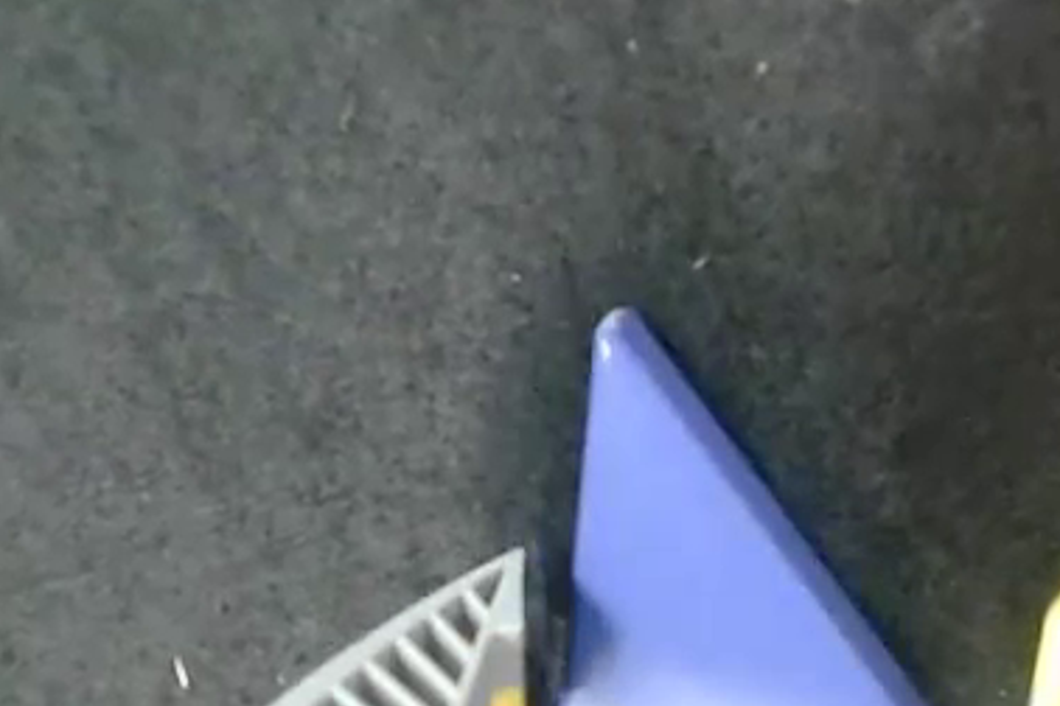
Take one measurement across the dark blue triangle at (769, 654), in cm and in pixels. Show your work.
Physical span ≈ 3.0 cm
Edge pixels: (572, 635), (901, 667)
Span in the image = √((901 - 572)² + (667 - 635)²) = 331 px
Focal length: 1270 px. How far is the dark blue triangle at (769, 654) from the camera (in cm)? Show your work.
Depth = focal length · physical span / span in the image = 1270 · 3.0 / 331 = 11.5 cm
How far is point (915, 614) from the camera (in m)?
0.117
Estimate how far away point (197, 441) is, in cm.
12.4
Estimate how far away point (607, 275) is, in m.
0.112
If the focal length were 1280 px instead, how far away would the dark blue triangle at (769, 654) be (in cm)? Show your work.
Depth = focal length · physical span / span in the image = 1280 · 3.0 / 331 = 11.6 cm
